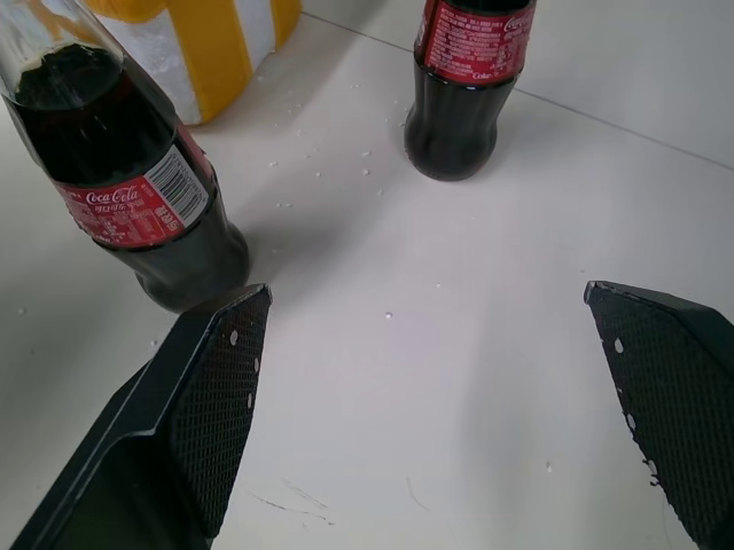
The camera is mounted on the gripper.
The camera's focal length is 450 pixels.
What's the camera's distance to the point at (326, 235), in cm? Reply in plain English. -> The point at (326, 235) is at a depth of 28 cm.
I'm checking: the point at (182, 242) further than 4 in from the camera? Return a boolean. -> True
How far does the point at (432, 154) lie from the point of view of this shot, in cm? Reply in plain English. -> The range from the camera to the point at (432, 154) is 27 cm.
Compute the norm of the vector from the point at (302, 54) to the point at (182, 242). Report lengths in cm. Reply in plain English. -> The point at (302, 54) and the point at (182, 242) sit about 23 cm from each other.
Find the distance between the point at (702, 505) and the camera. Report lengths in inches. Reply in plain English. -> The point at (702, 505) has a depth from the camera of 3 in.
